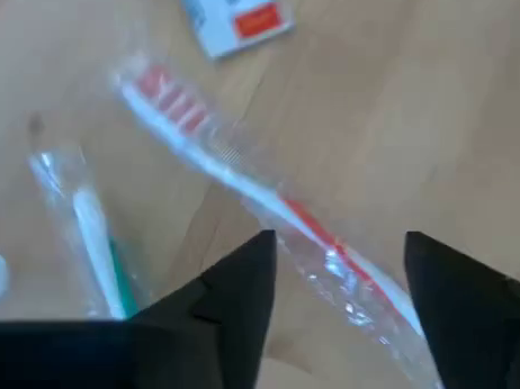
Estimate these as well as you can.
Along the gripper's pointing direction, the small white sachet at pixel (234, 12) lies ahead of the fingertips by 6 centimetres.
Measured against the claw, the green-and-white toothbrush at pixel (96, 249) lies left.
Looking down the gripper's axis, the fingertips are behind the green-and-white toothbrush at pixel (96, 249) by 1 centimetre.
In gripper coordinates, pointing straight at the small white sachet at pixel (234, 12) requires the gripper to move up.
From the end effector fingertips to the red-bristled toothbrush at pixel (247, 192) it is 5 centimetres.
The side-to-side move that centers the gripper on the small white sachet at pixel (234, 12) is 4 centimetres to the left.
